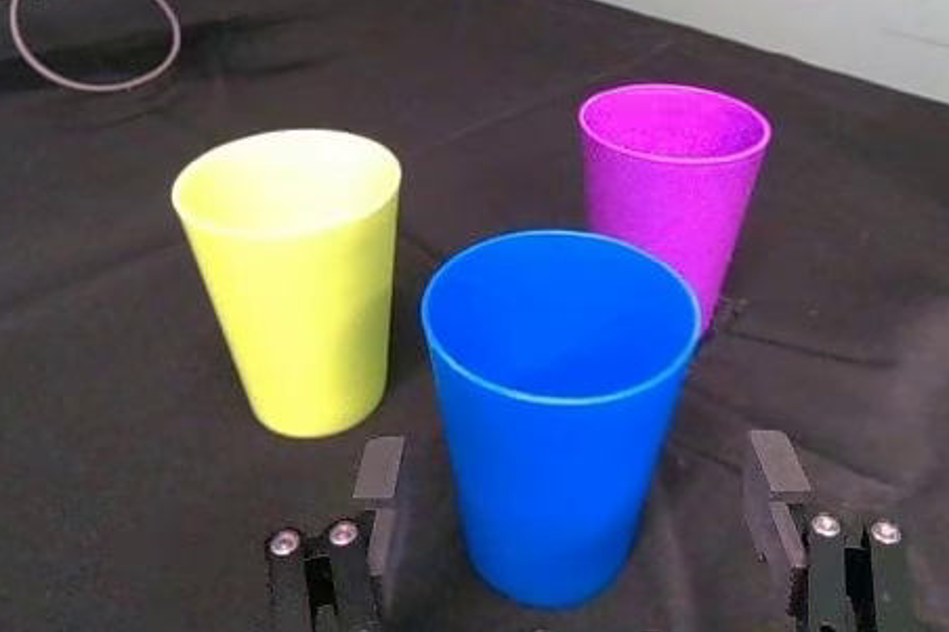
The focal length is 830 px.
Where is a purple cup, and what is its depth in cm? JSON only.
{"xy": [672, 194], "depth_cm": 25.8}
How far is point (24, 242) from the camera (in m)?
0.351
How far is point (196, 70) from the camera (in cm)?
52.1
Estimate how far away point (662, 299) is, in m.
0.209
